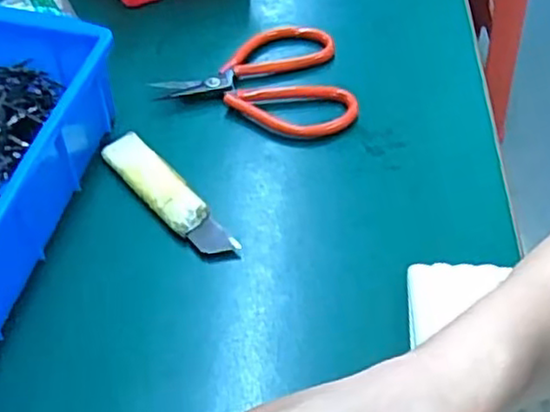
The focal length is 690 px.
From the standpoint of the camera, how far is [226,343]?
34.8cm

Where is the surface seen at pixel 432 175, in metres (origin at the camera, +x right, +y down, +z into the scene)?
(0.095, -0.018, 0.418)

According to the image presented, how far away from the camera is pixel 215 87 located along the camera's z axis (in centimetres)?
44.9

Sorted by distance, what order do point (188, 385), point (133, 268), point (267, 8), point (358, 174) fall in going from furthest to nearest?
point (267, 8), point (358, 174), point (133, 268), point (188, 385)

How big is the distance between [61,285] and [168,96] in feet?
0.47

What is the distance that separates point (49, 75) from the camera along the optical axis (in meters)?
0.42

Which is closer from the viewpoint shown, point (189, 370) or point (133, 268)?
point (189, 370)

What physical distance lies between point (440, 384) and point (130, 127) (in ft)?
0.90

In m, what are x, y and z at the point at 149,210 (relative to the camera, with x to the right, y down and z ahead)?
(-0.071, 0.002, 0.398)

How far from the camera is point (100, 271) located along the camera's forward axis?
0.38 metres

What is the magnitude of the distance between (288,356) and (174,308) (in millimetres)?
64

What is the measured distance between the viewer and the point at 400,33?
1.663 ft

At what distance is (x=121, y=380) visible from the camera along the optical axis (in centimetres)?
33.5

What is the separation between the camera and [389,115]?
0.45 m

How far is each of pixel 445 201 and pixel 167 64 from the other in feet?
0.69

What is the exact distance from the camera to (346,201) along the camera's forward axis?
40.7 centimetres

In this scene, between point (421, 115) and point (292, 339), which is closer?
point (292, 339)

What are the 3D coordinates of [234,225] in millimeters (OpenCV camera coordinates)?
(-23, 10, 389)

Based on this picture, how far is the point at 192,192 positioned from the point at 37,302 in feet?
0.33

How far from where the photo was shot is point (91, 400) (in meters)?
0.33

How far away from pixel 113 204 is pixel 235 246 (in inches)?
3.05

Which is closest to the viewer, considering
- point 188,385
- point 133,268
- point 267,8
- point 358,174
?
point 188,385
